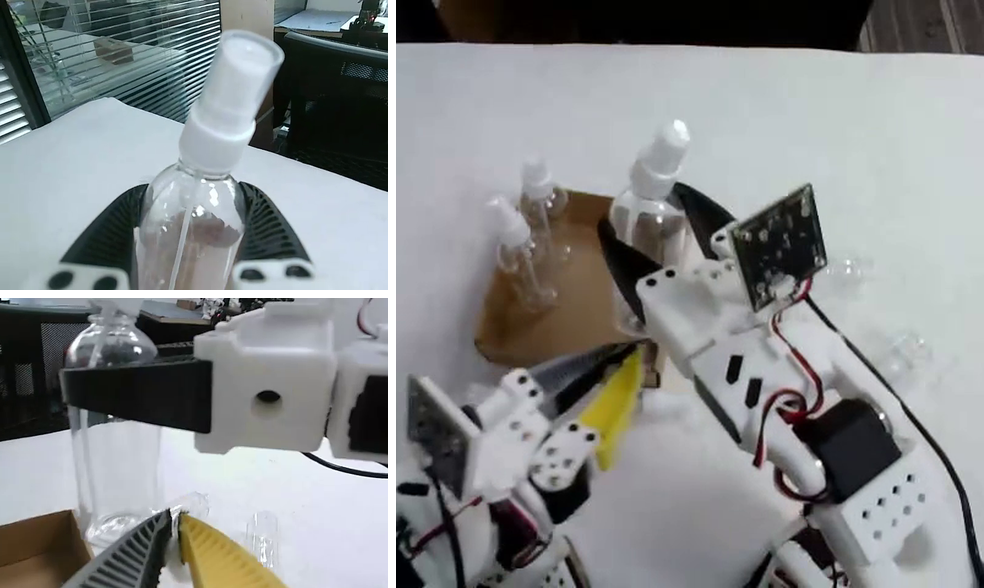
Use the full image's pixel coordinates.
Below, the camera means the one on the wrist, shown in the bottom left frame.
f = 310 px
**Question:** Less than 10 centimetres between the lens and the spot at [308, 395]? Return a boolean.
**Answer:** true

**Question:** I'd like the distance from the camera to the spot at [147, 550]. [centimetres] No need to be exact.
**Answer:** 10 centimetres

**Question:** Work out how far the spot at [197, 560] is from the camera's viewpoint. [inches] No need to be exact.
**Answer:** 4 inches

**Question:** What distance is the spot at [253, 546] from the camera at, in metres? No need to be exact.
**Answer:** 0.36 metres

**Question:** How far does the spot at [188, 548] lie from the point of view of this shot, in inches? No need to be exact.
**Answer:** 4 inches

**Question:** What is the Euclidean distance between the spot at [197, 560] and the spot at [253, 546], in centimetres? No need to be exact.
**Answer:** 28 centimetres

